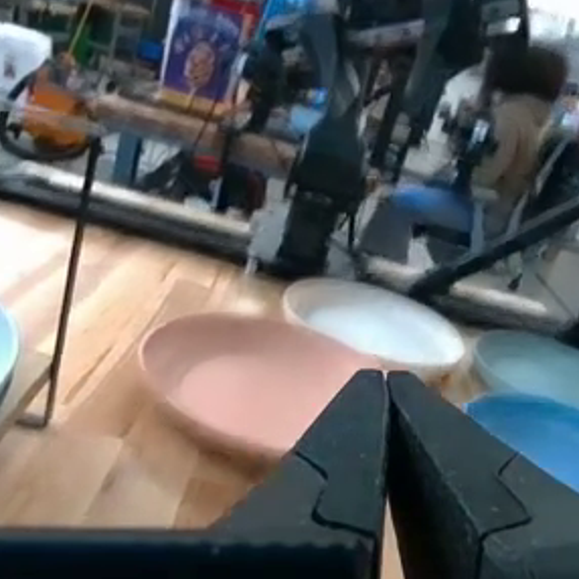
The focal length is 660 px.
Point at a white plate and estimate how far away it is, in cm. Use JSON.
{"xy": [371, 318], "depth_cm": 72.2}
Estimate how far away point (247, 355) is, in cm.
56.1
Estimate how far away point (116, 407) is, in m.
0.448
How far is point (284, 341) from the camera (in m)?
0.578
